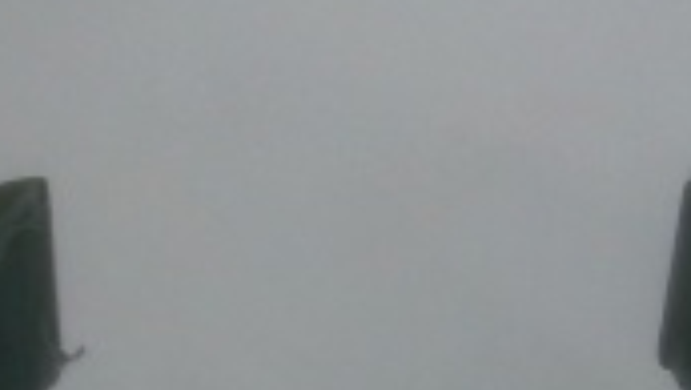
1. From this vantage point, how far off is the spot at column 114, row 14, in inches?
12.9
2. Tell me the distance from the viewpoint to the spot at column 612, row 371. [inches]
8.1
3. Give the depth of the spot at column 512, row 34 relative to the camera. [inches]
13.2
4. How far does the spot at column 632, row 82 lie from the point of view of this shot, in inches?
12.2
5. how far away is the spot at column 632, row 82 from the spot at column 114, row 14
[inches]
7.5
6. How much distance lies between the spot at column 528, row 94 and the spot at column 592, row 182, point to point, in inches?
2.0
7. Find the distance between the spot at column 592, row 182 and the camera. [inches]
10.3
